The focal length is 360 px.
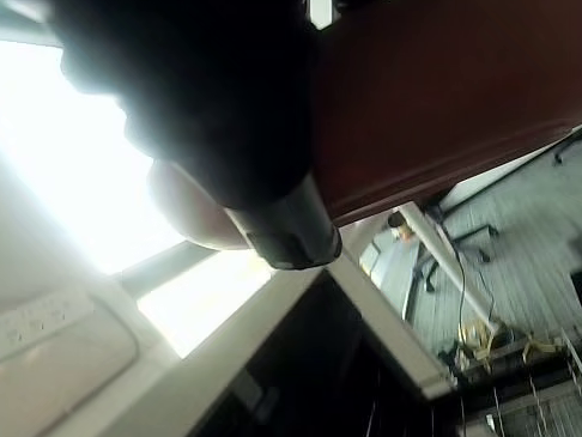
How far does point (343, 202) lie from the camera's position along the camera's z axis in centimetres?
9.4

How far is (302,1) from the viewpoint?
55 millimetres

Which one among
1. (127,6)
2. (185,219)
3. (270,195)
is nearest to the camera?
(127,6)

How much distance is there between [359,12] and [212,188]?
2.14 inches

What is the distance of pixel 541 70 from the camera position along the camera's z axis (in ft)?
0.235

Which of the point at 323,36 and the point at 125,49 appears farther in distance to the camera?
the point at 323,36

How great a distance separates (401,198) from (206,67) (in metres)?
0.068

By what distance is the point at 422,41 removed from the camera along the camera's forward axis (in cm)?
7.6

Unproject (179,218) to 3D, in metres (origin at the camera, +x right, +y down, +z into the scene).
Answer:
(-0.034, 0.000, 0.113)

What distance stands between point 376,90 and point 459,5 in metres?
0.023

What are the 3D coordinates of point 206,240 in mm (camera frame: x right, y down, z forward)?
(-27, 7, 117)

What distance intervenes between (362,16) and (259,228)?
0.178 ft

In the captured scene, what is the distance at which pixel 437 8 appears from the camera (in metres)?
0.076

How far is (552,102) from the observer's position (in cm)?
7.5

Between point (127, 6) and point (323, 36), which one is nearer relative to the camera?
point (127, 6)

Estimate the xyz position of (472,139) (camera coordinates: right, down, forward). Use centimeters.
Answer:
(4.1, -1.8, 8.0)

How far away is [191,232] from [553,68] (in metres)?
0.102

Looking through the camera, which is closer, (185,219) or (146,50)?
(146,50)

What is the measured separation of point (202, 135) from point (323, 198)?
0.038m

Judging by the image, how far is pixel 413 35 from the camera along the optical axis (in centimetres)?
7.7

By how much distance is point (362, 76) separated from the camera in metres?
0.079

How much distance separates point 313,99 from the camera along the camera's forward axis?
0.269 feet

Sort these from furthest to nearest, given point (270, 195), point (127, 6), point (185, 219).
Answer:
point (185, 219) > point (270, 195) > point (127, 6)
